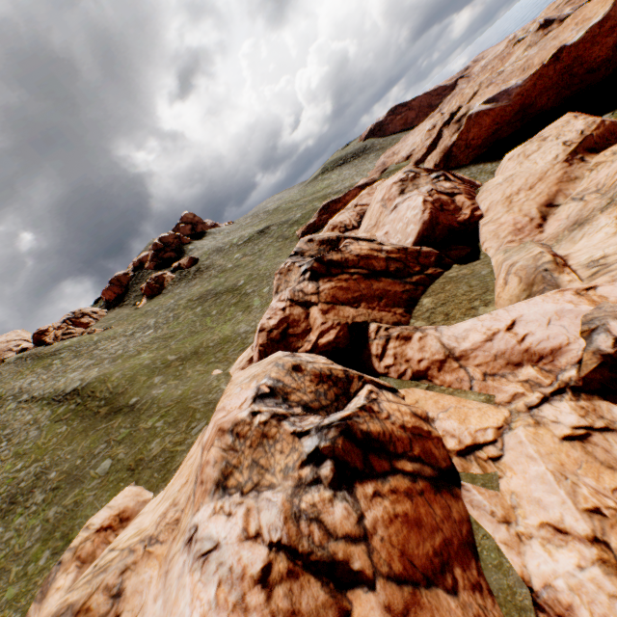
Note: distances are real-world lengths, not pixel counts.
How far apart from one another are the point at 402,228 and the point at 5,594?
37257mm

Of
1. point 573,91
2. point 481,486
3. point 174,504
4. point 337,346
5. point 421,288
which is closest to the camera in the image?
point 481,486

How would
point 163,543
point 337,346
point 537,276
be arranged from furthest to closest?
1. point 337,346
2. point 537,276
3. point 163,543

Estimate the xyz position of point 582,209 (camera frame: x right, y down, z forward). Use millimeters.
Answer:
(17892, -6446, 20125)

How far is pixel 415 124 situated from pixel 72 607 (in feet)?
318

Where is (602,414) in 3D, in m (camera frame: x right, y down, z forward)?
(11.09, 3.99, 11.66)

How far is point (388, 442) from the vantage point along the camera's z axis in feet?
39.5

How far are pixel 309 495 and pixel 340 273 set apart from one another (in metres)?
16.9

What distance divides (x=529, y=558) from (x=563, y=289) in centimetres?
1143

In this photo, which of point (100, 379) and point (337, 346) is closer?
point (337, 346)

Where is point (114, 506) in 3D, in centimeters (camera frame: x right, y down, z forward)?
(-1121, 1143, 1780)

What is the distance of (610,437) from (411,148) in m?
56.8

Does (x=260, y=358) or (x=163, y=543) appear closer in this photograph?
(x=163, y=543)

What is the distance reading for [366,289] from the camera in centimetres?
2314

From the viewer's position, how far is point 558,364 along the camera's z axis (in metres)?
13.2

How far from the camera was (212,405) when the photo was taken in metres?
24.0

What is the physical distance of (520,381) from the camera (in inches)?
557

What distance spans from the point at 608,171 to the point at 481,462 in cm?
2205

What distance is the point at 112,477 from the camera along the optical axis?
21969mm

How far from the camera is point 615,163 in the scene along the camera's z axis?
68.8 feet

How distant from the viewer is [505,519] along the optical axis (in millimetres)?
10711

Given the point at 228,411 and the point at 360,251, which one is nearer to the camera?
the point at 228,411

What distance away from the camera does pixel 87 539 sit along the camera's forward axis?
52.2ft
